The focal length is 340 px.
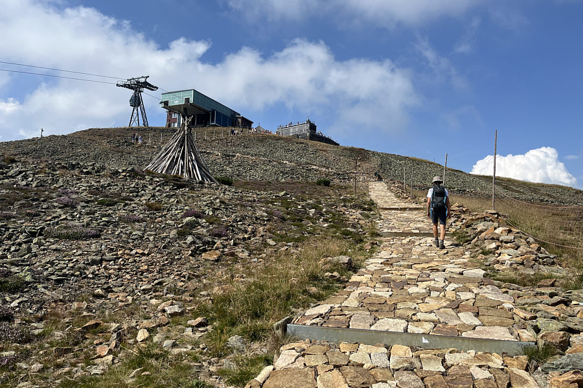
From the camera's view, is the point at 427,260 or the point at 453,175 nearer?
the point at 427,260

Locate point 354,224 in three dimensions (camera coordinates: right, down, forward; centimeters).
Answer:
(271, 132, 1476)

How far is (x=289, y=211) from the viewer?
15.7 meters

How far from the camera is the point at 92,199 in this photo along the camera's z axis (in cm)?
1276

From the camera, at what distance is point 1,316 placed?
577 cm

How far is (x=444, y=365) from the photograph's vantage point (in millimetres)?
3795

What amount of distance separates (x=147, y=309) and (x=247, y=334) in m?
2.42

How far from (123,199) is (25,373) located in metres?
9.67

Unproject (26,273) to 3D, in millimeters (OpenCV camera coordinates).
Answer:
(-5663, 1701, 7262)

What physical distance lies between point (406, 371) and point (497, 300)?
2.71 metres

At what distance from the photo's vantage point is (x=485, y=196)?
118ft

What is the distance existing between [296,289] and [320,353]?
2.02m

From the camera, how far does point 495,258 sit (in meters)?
7.94

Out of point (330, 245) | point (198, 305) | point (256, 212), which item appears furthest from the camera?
point (256, 212)

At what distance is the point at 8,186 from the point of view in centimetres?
1328

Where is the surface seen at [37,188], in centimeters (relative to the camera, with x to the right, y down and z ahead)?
(-1012, -21, 1354)

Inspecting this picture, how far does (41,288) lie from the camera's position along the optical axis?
6836mm

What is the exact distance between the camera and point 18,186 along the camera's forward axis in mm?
13578

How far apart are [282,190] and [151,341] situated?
20.5 m

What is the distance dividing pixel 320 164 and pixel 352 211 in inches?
1284

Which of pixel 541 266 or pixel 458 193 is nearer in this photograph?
pixel 541 266

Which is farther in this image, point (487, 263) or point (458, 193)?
point (458, 193)

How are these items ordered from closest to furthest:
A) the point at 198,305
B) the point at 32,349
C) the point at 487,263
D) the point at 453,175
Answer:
the point at 32,349 < the point at 198,305 < the point at 487,263 < the point at 453,175
